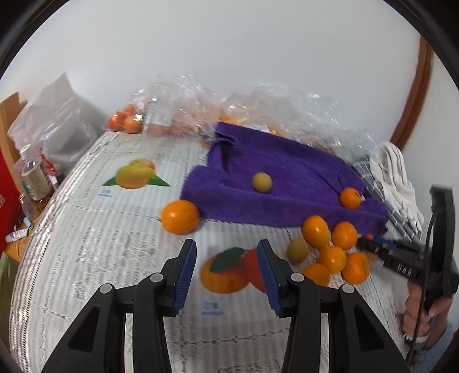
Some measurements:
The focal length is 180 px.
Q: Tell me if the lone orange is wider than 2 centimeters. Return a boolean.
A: true
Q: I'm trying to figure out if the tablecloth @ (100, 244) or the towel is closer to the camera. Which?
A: the tablecloth
